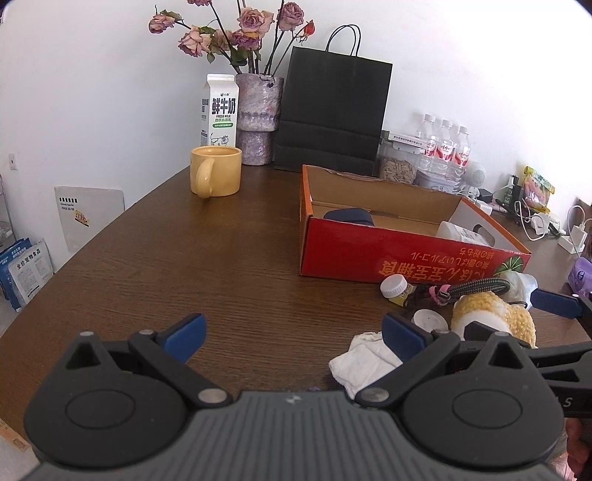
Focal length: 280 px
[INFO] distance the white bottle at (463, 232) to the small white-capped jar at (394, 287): 19.2 cm
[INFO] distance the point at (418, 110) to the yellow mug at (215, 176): 60.7 cm
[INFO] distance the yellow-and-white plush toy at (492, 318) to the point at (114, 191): 108.4 cm
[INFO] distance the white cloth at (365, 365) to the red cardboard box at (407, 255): 13.7 cm
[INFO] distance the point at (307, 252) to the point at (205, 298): 11.1 cm
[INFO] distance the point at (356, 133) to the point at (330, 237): 45.9 cm
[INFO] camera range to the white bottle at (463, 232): 36.6 cm
